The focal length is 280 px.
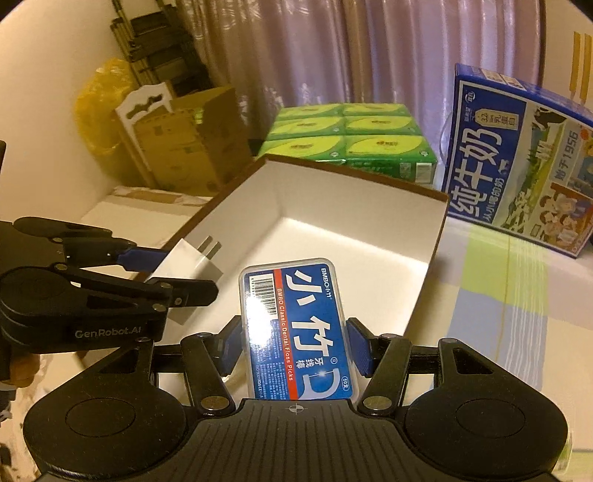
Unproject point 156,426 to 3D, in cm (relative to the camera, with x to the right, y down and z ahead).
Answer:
(-3.0, 3.6, 4.5)

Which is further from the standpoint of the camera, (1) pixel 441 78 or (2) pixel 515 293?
(1) pixel 441 78

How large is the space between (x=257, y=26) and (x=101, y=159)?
1079 mm

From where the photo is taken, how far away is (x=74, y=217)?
1117 mm

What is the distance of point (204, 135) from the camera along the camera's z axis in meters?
0.883

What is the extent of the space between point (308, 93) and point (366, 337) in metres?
1.493

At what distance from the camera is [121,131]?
96.6 centimetres

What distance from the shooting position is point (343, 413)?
5.4 cm

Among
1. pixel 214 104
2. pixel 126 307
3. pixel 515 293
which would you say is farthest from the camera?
pixel 214 104

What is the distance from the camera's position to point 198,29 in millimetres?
1174

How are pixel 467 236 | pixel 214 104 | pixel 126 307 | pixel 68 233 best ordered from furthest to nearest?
1. pixel 214 104
2. pixel 467 236
3. pixel 68 233
4. pixel 126 307

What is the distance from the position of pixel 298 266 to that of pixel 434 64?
1.279 metres

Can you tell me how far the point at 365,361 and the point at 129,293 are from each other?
0.117m

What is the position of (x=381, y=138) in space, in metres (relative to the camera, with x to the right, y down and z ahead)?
(0.130, -0.182, 0.386)

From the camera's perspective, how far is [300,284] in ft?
0.438

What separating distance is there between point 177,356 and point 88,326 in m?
0.045

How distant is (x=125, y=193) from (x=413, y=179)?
1370 millimetres

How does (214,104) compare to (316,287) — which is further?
(214,104)

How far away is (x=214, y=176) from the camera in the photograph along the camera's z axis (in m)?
1.002

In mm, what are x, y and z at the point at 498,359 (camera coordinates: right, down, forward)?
(230, 118, 241)

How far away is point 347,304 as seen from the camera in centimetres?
32.5

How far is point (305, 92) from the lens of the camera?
129.5 centimetres
